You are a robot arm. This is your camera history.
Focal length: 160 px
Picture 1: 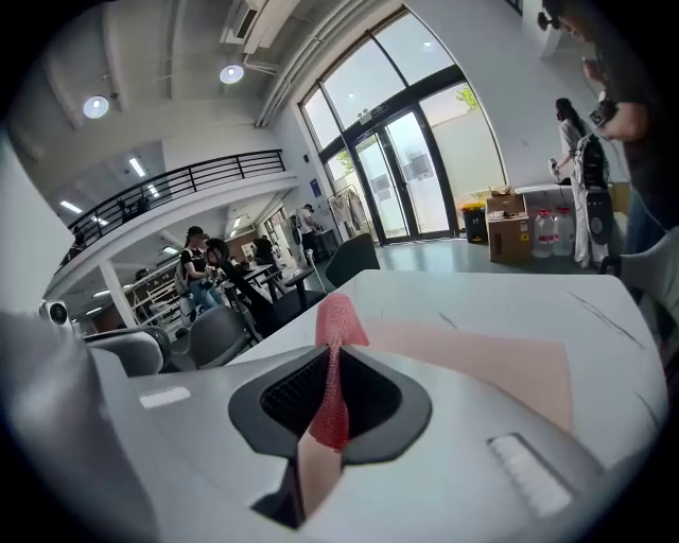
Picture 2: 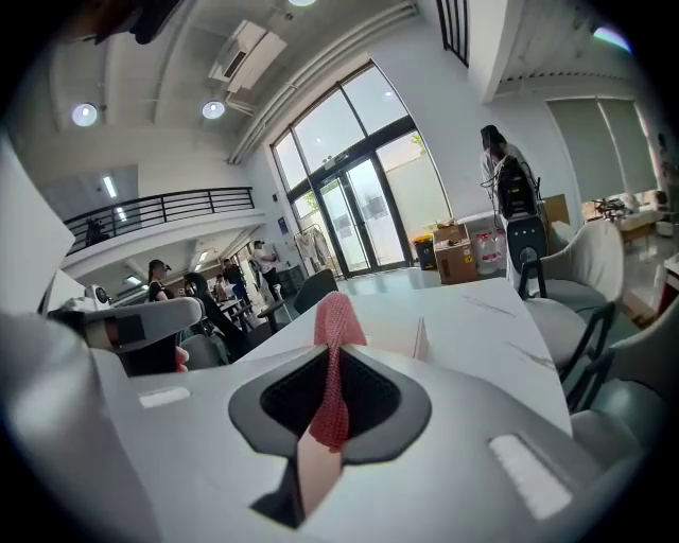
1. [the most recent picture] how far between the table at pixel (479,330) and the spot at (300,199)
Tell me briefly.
About 13.9 ft apart.
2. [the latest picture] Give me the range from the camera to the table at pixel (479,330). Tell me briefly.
0.7 ft from the camera.
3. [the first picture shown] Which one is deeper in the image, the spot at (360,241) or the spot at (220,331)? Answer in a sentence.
The spot at (360,241) is the more distant one.
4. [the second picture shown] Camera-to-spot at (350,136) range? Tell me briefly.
Approximately 8.8 ft.
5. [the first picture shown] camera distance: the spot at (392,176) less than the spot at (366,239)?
no
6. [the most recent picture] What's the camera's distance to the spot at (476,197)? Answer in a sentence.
It's roughly 5.9 ft from the lens.
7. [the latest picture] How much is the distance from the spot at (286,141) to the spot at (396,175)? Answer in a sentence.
It comes to 10.1 ft.
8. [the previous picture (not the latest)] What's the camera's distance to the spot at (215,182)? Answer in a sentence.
It's about 10.2 ft away.
